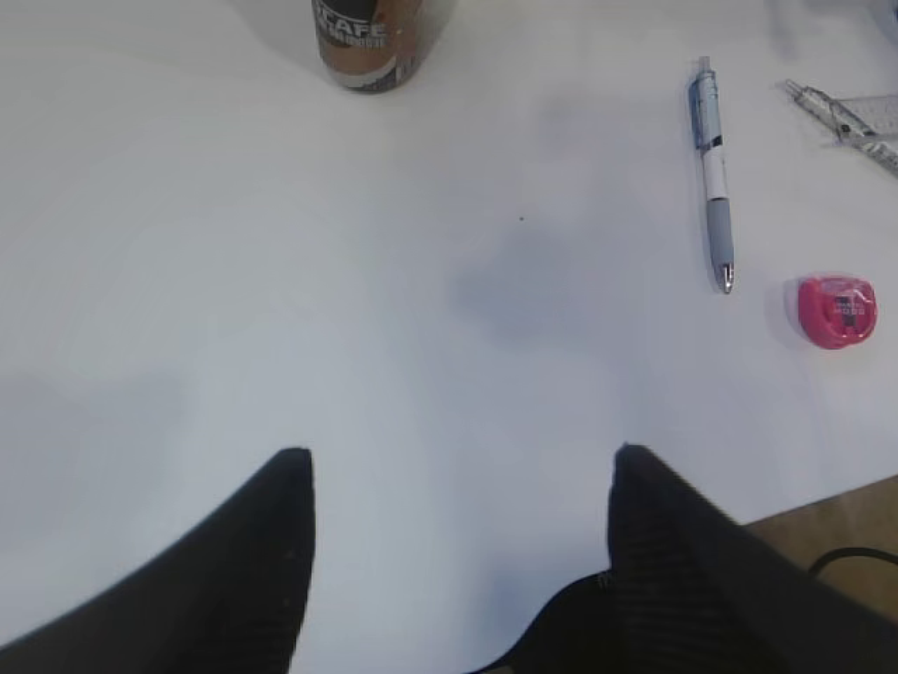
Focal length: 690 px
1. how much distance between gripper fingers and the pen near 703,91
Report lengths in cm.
37.0 centimetres
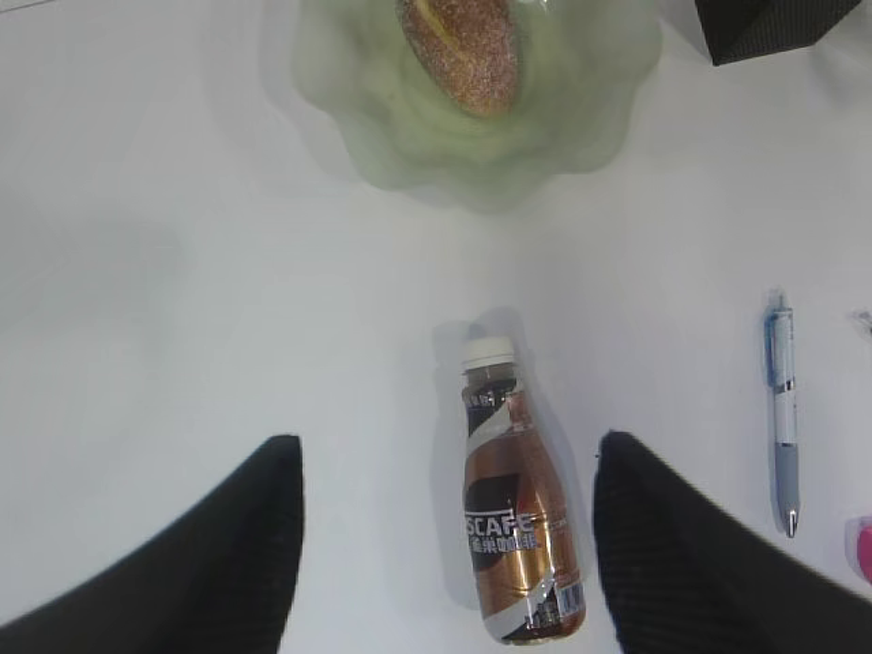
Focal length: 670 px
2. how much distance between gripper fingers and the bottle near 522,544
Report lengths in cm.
25.8 centimetres
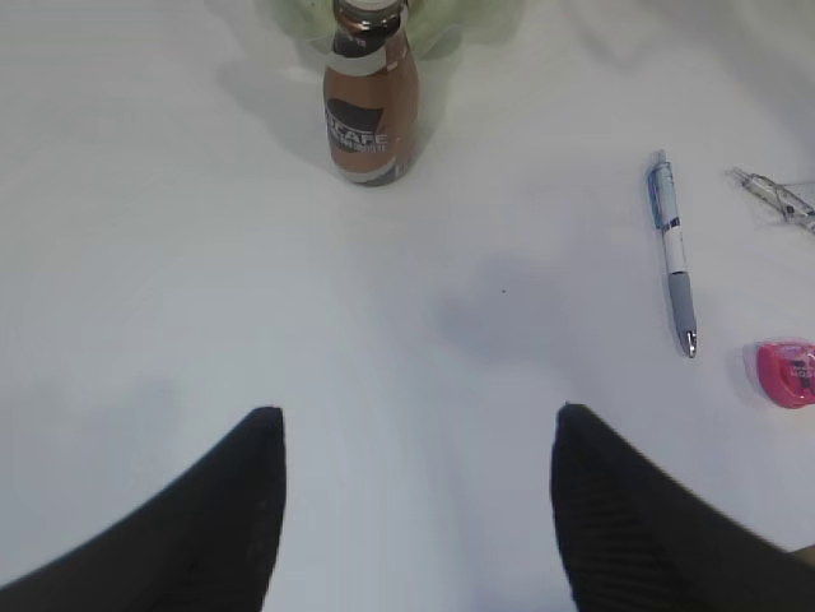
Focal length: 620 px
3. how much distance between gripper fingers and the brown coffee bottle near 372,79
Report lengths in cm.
25.7 centimetres
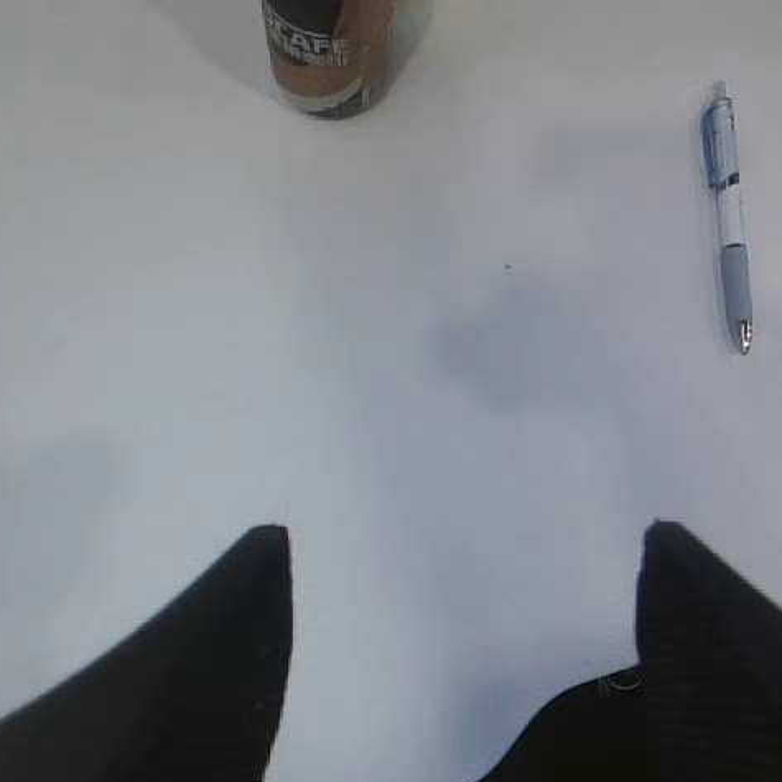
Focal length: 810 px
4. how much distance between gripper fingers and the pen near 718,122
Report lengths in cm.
36.8 centimetres
